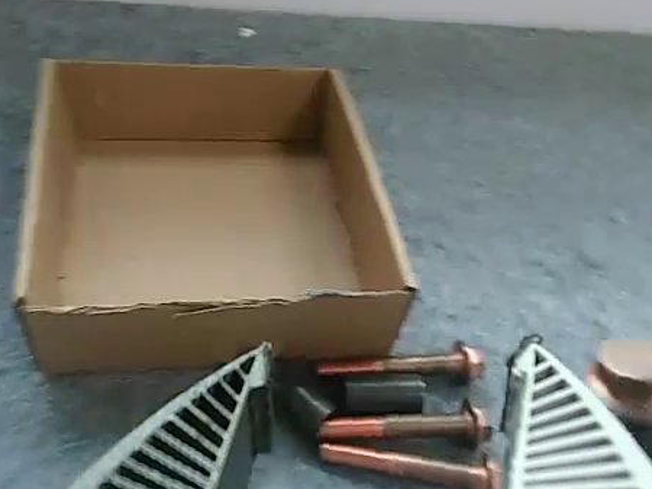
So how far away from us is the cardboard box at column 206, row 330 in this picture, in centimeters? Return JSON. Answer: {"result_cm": 25}
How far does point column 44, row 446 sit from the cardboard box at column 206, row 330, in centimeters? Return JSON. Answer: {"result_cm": 8}
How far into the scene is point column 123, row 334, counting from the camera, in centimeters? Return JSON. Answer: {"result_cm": 25}
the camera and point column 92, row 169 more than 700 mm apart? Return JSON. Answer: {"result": false}
